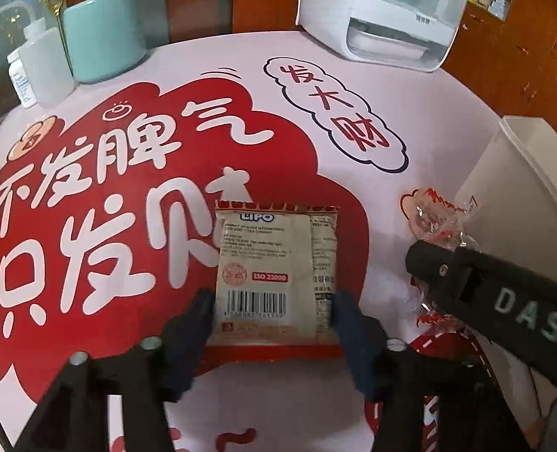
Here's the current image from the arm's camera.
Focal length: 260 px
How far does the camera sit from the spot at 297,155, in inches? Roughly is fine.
roughly 7 in

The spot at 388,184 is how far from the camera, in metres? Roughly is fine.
roughly 0.18 m

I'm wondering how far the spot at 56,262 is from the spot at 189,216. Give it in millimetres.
roughly 99 mm

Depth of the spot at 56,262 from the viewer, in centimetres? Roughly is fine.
roughly 12 cm

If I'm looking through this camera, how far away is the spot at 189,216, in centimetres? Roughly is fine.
roughly 15 cm

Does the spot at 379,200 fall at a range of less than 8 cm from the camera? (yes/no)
no

